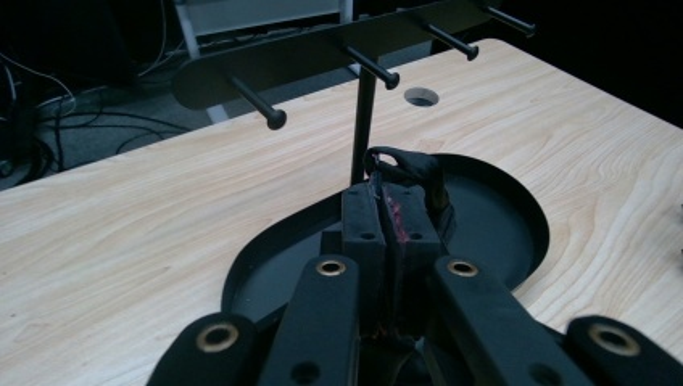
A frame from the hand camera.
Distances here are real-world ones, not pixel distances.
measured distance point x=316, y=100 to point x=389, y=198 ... 401 millimetres.
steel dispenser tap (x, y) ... Not in the image.
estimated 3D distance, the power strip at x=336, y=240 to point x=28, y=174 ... Not visible.
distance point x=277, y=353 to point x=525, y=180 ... 400 millimetres.
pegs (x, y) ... x=379, y=73
